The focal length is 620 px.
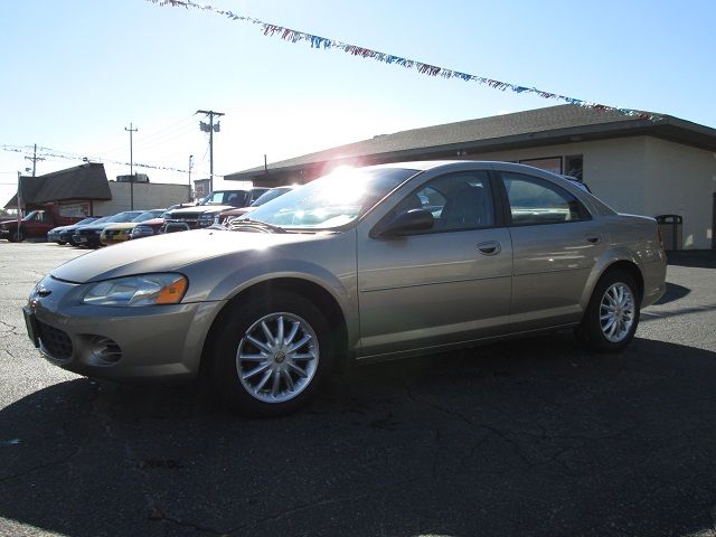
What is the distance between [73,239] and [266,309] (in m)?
23.8

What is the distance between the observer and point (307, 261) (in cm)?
366

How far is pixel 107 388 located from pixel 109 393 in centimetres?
10

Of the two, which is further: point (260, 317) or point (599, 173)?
point (599, 173)

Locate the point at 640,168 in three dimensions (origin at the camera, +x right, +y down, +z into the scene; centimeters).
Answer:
(782, -277, 1705)

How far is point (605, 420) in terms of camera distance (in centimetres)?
368

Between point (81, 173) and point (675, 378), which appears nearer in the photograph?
point (675, 378)

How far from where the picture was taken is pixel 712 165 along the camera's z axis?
20.6 meters

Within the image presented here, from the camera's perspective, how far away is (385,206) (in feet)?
13.4

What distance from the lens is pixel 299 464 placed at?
300cm

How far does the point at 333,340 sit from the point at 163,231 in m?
11.5

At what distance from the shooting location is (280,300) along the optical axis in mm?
3580

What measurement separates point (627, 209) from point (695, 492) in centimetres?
1626

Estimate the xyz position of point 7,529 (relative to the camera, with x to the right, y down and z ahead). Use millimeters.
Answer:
(-1350, 1005, 2371)

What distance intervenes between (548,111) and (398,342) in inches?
786

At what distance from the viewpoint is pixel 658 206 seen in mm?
17859

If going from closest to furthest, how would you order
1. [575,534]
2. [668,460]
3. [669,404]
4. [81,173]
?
[575,534], [668,460], [669,404], [81,173]

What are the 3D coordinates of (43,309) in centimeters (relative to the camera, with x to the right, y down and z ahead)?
(-181, 23, 354)

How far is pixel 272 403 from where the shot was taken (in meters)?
3.56

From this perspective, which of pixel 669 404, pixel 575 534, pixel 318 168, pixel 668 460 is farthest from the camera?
pixel 318 168

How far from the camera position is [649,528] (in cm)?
248

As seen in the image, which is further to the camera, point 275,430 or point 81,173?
point 81,173

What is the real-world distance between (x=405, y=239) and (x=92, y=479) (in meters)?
2.25
